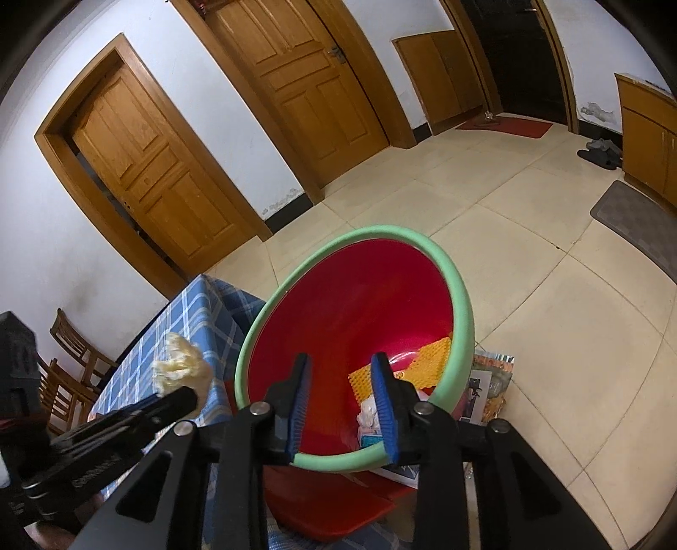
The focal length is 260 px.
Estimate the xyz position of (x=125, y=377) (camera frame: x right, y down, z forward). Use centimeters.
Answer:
(-42.4, 16.4, 36.4)

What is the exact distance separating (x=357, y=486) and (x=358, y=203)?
146.6 cm

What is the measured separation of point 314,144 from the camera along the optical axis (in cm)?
173.2

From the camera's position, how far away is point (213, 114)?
3.851ft

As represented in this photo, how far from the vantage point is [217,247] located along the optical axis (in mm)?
1937

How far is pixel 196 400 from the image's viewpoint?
14.9 cm

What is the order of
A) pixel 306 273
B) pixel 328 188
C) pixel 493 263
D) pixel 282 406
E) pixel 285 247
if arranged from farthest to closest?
1. pixel 328 188
2. pixel 285 247
3. pixel 493 263
4. pixel 306 273
5. pixel 282 406

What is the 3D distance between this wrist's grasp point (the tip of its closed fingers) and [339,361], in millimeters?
288

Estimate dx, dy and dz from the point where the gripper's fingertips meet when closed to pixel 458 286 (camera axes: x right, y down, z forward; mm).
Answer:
(89, -42, 52)

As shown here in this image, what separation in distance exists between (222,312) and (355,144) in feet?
6.32

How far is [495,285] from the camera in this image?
74.3 cm

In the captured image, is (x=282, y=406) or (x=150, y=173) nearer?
(x=282, y=406)

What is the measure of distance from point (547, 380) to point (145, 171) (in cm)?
245.5

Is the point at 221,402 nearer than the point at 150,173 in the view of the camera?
Yes

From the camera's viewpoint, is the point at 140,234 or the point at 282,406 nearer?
the point at 282,406

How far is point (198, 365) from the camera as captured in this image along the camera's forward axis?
0.515 feet

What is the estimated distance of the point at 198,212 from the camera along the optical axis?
171.3 cm

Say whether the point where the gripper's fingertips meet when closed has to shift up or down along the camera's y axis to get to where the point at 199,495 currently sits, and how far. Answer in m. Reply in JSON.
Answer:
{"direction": "down", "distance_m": 0.025}

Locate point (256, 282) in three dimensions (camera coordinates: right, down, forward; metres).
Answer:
(-0.492, -0.069, 1.481)

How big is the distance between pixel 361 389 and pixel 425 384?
11.3cm

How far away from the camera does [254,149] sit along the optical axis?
1417 millimetres

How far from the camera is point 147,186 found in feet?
4.74

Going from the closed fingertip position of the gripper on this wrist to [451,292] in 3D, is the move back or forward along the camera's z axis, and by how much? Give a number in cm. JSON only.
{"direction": "forward", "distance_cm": 5.3}

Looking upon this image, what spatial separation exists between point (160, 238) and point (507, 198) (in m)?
2.38

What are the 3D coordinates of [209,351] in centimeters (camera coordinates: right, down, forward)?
(-15.0, 6.6, 26.8)

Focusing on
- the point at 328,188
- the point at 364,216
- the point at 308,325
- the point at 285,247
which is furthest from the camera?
the point at 328,188

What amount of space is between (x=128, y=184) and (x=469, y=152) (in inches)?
97.95
